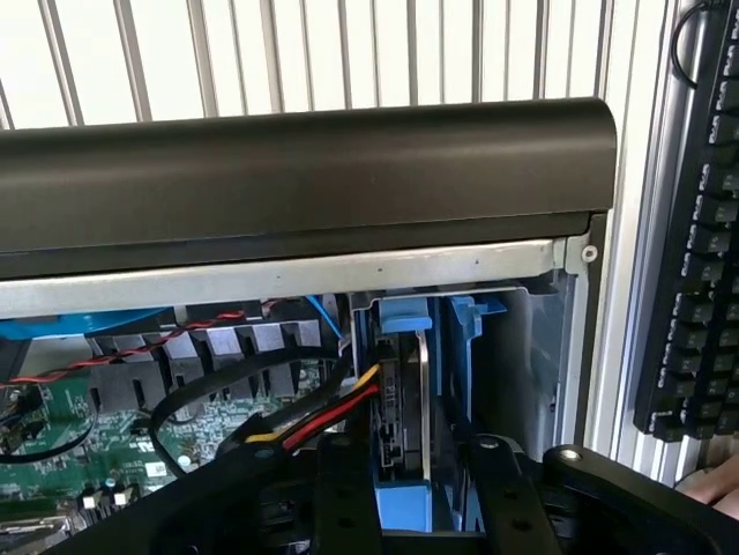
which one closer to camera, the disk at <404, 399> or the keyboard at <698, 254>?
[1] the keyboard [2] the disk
[2]
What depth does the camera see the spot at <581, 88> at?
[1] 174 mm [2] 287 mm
[2]
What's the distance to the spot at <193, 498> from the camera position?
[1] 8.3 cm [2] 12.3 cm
[1]
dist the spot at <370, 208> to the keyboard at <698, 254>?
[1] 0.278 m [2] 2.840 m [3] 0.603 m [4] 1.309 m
[1]
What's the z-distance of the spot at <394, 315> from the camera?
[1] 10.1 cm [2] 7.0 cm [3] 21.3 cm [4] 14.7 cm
[4]
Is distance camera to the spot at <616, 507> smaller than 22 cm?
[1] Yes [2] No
[1]
